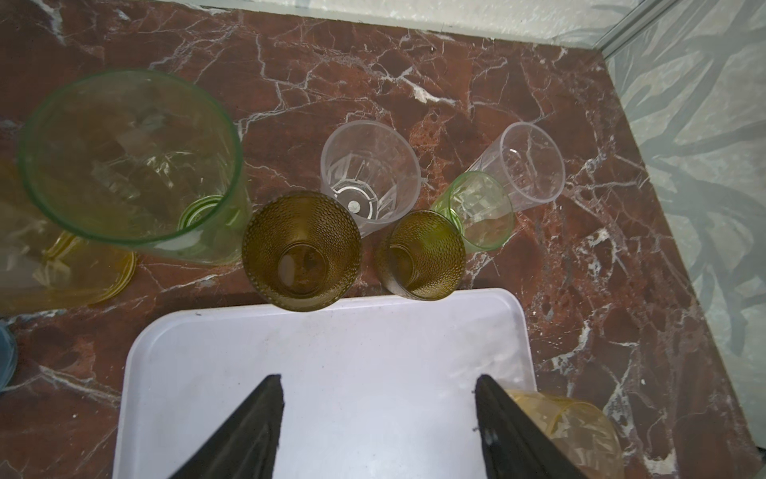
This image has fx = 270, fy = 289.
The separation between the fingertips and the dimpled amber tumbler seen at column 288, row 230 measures 155 mm.
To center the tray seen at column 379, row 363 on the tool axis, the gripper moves 2 mm to the left and 138 mm down.
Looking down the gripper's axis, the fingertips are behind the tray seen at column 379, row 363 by 125 mm.
